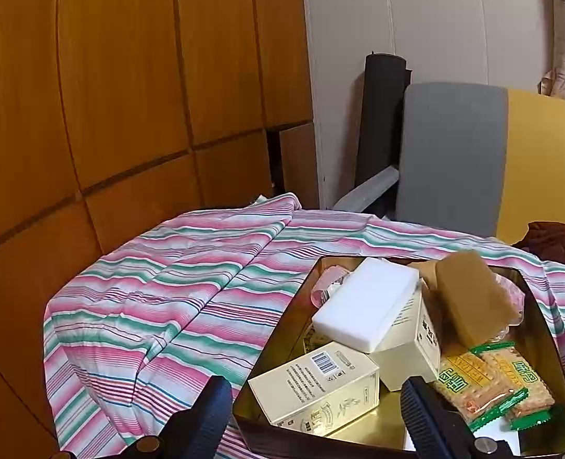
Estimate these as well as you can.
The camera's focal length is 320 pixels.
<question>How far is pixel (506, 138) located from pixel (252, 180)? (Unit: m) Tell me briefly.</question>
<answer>Around 0.9 m, point to point.</answer>
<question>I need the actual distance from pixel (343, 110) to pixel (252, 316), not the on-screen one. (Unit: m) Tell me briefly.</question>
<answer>Around 1.3 m, point to point.</answer>
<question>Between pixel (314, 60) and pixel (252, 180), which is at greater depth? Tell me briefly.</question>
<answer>Looks like pixel (314, 60).</answer>
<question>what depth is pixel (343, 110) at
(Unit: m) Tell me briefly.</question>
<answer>It's 1.4 m away.</answer>
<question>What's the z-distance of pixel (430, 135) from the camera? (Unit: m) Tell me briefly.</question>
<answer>Approximately 1.0 m.</answer>
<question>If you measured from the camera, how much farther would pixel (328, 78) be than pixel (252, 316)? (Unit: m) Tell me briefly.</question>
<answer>1.0 m farther.</answer>
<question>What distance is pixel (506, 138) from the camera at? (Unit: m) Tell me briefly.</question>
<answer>I'd say 0.8 m.</answer>
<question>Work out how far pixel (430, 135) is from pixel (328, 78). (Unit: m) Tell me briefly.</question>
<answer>About 0.6 m apart.</answer>
